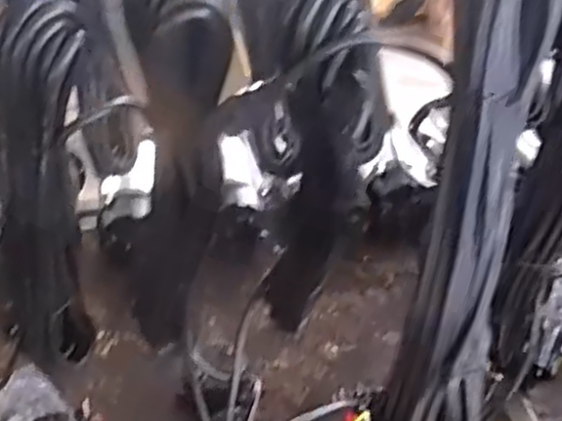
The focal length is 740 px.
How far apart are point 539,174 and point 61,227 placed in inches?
14.15

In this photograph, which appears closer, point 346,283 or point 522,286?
point 522,286

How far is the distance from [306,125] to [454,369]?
0.176m

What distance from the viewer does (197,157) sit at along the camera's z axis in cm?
53.2

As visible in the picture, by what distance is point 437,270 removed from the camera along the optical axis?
0.448 meters

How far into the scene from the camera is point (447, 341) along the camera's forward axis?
1.476ft

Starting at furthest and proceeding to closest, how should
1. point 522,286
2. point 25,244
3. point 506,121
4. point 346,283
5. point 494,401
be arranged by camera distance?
point 346,283
point 494,401
point 522,286
point 25,244
point 506,121

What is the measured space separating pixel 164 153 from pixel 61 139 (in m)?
0.075

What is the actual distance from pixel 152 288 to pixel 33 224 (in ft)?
0.391

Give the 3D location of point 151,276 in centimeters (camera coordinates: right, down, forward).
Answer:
(-10.6, 5.4, 60.6)

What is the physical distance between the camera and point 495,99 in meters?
0.436

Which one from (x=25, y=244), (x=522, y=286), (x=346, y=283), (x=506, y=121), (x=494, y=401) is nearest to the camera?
(x=506, y=121)

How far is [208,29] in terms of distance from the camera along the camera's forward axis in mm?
452

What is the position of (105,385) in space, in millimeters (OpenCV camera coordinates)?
(-246, 244, 1041)

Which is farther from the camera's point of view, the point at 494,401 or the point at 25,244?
the point at 494,401

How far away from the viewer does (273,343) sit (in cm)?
108.6

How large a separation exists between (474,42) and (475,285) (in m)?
0.145

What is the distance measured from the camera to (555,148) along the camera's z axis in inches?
21.91

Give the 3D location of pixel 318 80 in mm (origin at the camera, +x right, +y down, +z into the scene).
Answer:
(23, -79, 450)

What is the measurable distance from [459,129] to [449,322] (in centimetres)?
11.6

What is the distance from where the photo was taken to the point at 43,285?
1.858ft

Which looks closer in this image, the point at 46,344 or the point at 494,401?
the point at 46,344

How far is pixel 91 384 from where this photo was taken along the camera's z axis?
1035 millimetres
